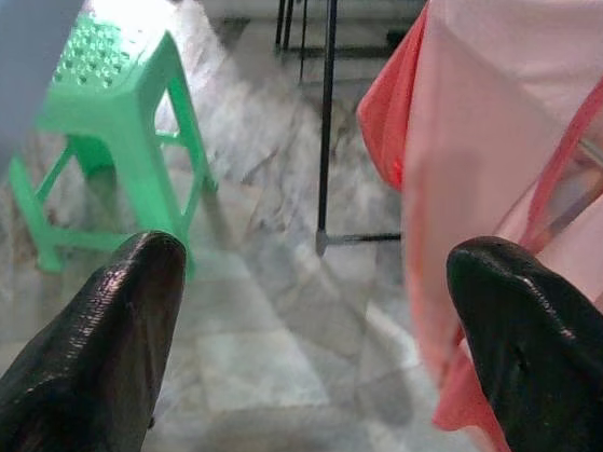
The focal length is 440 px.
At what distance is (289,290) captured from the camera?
2.850 ft

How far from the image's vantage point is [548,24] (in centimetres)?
28.8

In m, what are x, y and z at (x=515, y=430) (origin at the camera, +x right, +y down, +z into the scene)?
(0.037, 0.035, 0.075)

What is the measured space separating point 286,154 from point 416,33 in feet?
2.351

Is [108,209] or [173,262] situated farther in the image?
[108,209]

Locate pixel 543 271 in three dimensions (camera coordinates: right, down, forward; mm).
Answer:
(42, 8, 77)

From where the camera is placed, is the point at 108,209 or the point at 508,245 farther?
the point at 108,209

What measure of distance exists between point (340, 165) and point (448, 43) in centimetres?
75.5

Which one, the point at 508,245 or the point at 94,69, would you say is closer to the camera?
the point at 508,245

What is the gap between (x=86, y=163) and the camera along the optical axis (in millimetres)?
1003

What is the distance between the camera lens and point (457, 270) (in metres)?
0.098

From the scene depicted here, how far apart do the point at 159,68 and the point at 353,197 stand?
53.8cm

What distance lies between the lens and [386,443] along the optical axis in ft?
2.324

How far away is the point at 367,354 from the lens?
2.630 feet

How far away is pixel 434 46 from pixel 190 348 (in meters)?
0.641

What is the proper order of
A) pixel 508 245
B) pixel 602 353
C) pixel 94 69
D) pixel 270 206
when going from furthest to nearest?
pixel 270 206 → pixel 94 69 → pixel 508 245 → pixel 602 353

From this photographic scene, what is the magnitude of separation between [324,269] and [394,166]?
0.456 m

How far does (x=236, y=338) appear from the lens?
804 mm

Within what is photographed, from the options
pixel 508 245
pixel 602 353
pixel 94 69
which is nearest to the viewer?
pixel 602 353

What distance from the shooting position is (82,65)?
2.036 ft

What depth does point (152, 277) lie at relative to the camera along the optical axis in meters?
0.079

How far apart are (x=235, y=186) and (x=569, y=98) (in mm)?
803

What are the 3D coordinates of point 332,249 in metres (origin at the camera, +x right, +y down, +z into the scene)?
(0.067, 0.051, 0.936)
